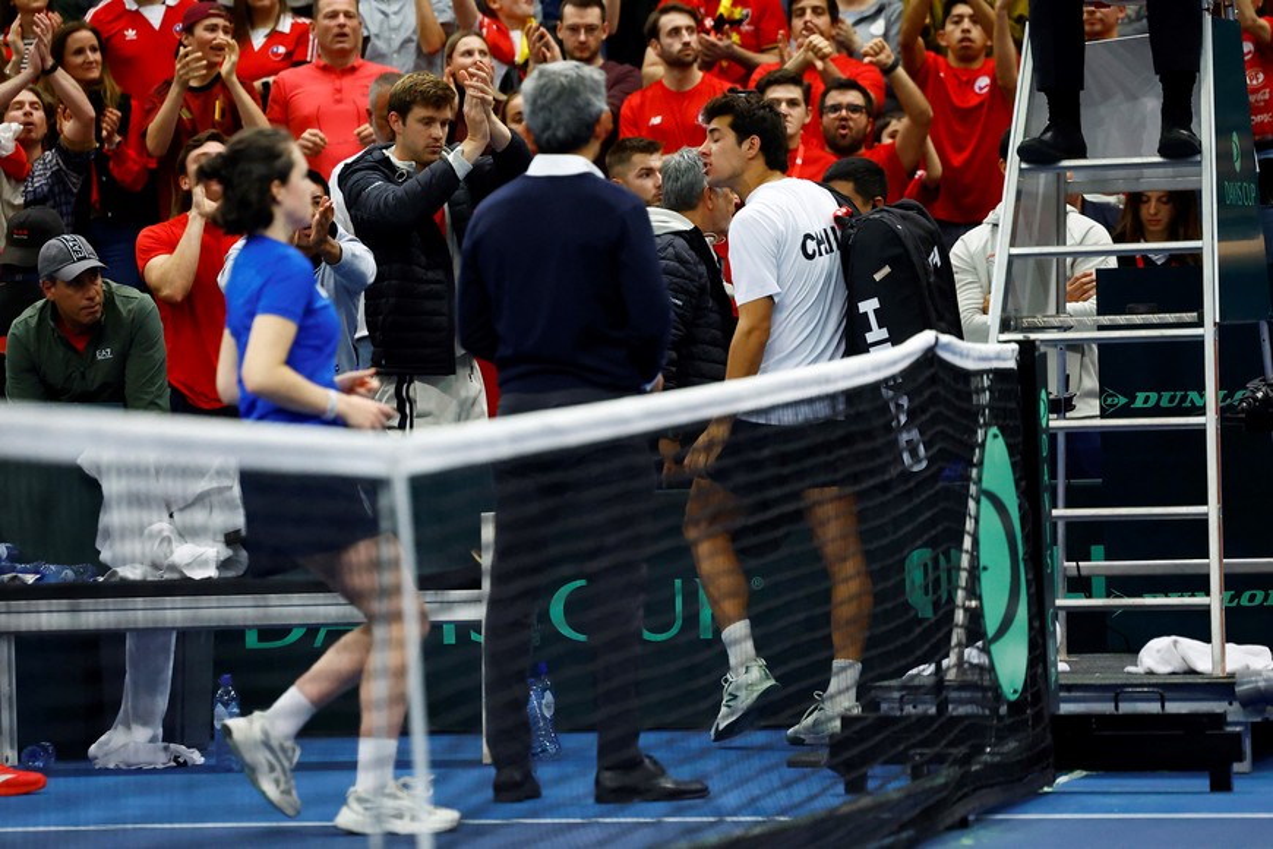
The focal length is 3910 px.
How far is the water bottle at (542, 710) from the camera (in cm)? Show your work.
Opposite edges: (538, 662), (548, 759)
True span ≈ 36.4 cm
Span in pixels = sqrt((548 - 538)^2 + (759 - 662)^2) = 98 px
Depth = focal length * true span / span in pixels = 3910 * 36.4 / 98 = 1452.3 cm
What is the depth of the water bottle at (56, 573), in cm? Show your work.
Opposite edges: (38, 578), (76, 578)
True span ≈ 16.7 cm
Span in pixels = 76 - 38 = 38 px
Depth = focal length * true span / span in pixels = 3910 * 16.7 / 38 = 1718.3 cm
